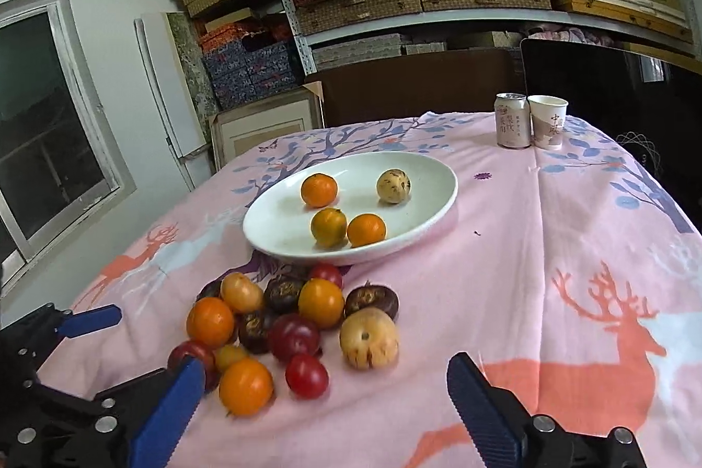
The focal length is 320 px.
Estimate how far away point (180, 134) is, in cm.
142.9
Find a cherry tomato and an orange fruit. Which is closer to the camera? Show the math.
Cherry tomato: pixel (306, 375), depth ≈ 19.6 cm
Orange fruit: pixel (210, 323), depth ≈ 25.0 cm
Comparison: 19.6 < 25.0
Answer: cherry tomato
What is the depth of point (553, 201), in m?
0.301
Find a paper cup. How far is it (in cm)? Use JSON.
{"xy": [547, 109], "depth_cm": 37.2}
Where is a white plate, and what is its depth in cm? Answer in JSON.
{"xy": [277, 222], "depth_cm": 40.5}
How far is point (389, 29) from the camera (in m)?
1.053
